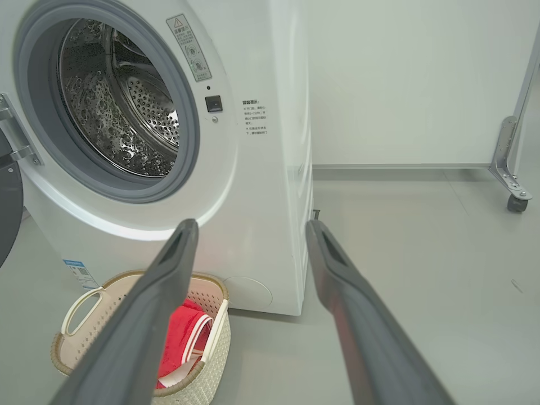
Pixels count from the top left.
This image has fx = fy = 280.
Question: Identify whichever of the surface at (19,93) and the surface at (527,306) lies farther from the camera. Format: JSON
Answer: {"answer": "surface at (527,306)"}

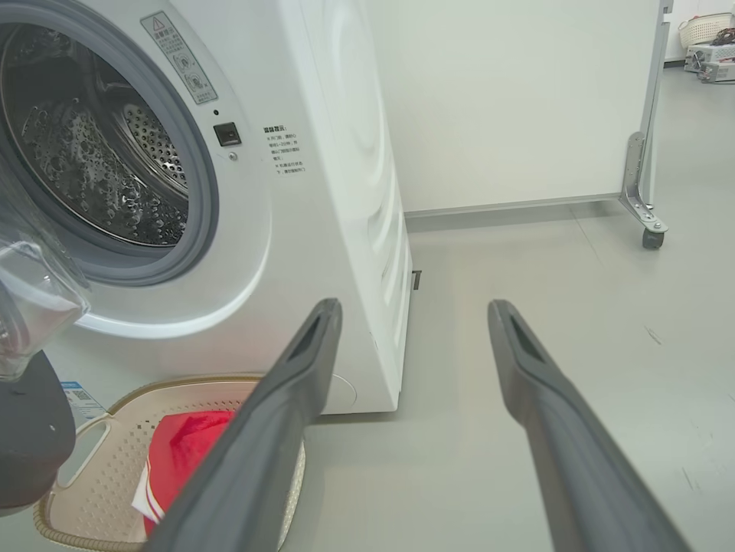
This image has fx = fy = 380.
Question: Identify whichever of the surface at (177,57) and the surface at (544,199) lies farther from the camera. Format: JSON
Answer: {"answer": "surface at (544,199)"}

